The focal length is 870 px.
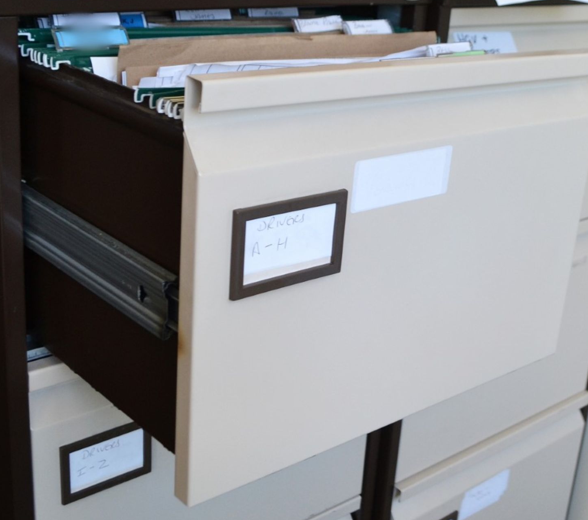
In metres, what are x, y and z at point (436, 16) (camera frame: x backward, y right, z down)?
(-0.86, 0.14, -0.24)

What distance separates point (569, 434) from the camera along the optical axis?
132cm

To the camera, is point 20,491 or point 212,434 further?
point 20,491

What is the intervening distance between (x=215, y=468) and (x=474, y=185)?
0.87 ft

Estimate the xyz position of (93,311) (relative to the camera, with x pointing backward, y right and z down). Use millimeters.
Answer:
(-660, -149, 39)

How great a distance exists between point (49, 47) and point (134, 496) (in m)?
0.43

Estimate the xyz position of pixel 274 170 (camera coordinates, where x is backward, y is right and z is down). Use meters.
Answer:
(-0.50, -0.01, -0.05)

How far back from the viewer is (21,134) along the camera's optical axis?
2.27ft

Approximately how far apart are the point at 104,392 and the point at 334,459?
0.39m

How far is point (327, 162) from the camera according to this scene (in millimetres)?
528

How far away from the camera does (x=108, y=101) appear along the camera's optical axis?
567 millimetres

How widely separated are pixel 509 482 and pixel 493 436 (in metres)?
0.10

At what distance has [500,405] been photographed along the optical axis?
1.19 metres

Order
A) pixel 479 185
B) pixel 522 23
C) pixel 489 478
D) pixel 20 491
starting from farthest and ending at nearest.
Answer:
1. pixel 489 478
2. pixel 522 23
3. pixel 20 491
4. pixel 479 185

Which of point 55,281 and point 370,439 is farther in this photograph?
point 370,439

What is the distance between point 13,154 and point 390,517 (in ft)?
2.28

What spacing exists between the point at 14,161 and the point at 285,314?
25 cm

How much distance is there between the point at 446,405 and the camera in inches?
43.6

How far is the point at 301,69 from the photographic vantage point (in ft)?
1.72

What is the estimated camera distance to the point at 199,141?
0.48 metres

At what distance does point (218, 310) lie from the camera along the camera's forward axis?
51 centimetres

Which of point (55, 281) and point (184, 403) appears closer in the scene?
point (184, 403)

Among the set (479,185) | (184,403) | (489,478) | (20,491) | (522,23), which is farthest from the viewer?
(489,478)
